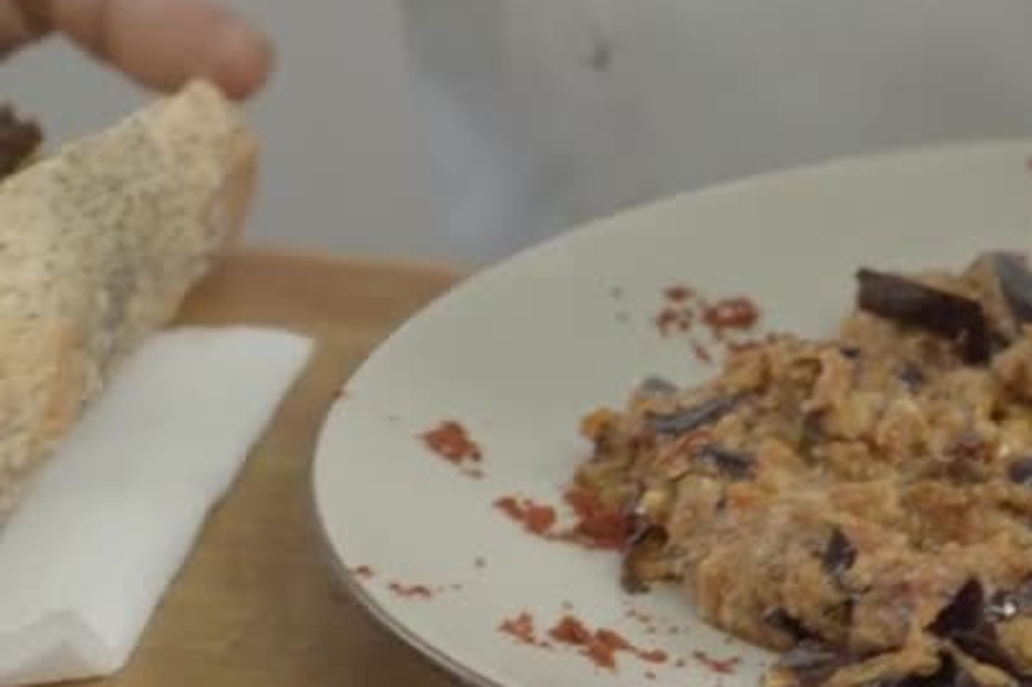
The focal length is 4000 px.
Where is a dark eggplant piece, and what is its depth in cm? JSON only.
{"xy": [925, 311], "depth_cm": 70.4}
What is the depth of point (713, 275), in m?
0.746
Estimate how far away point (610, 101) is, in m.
0.874
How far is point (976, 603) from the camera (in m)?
0.612
